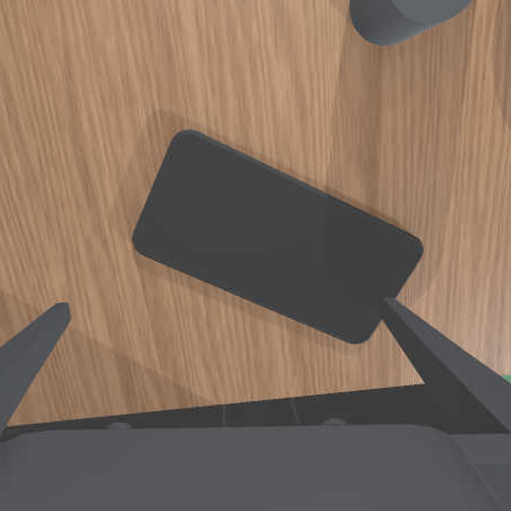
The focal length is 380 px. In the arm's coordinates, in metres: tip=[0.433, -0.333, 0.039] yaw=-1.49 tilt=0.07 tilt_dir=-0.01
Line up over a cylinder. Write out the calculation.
Cylinder: at (408, 2)
Going straight down, the gripper lands at: (223, 237)
Error right in the image ≈ 0.075 m
Error up in the image ≈ 0.104 m
Image right, in the arm's axes = (cos(yaw), sin(yaw)) = (cos(-1.49), sin(-1.49)) = (0.081, -0.997)
Image up, in the arm's axes = (-sin(yaw), cos(yaw)) = (0.997, 0.081)
Move = error right × image right + error up × image up = 0.075 × (0.081, -0.997) + 0.104 × (0.997, 0.081) = (0.110, -0.066) m
Target = tip + move = (0.433, -0.333) + (0.110, -0.066) = (0.543, -0.399) m
Distance to move = √(0.110² + (-0.066)²) = 0.128 m
Lined up before moving (within 0.02 m)? 0.128 ≥ 0.02, so no
